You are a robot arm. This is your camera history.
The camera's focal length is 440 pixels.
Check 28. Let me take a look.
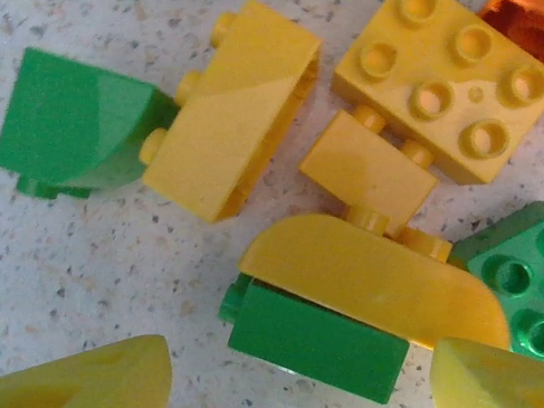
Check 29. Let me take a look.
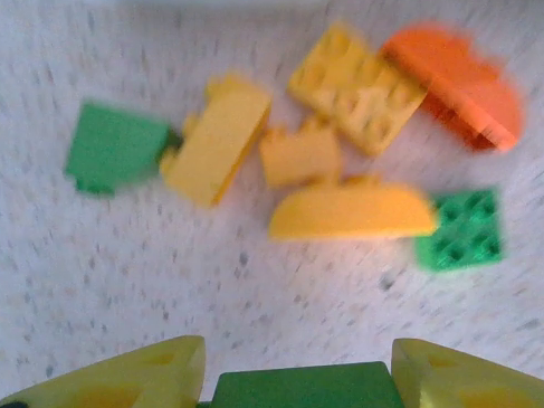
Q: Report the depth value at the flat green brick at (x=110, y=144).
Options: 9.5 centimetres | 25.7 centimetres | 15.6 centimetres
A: 15.6 centimetres
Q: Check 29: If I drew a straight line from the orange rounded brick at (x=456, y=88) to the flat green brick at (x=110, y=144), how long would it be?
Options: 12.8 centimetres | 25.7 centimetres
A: 12.8 centimetres
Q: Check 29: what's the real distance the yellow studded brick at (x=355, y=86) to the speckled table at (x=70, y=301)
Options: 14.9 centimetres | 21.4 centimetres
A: 14.9 centimetres
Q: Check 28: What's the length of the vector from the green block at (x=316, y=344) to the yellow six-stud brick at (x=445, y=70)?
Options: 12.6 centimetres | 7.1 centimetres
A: 7.1 centimetres
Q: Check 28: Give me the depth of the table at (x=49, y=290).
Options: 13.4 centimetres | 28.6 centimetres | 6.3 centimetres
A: 13.4 centimetres
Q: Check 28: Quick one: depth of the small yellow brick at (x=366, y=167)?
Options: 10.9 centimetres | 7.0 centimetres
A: 10.9 centimetres
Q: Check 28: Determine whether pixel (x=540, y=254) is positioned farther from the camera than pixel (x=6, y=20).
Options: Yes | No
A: No
